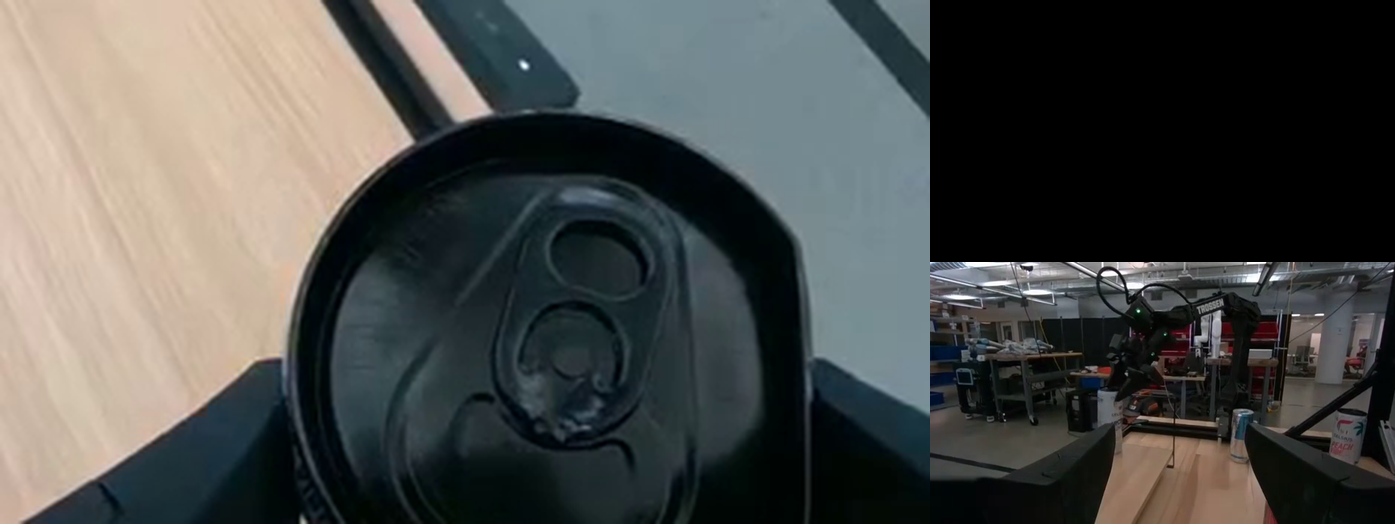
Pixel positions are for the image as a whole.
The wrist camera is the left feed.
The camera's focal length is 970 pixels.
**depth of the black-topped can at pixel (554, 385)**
9.0 cm, roughly.

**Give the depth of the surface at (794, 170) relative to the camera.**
The depth is 135.8 cm.

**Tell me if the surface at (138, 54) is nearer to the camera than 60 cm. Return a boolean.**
True

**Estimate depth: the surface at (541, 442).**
The surface at (541, 442) sits about 8.9 cm away.

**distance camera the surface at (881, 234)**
Its depth is about 134.3 cm.

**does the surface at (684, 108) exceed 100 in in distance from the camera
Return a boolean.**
False

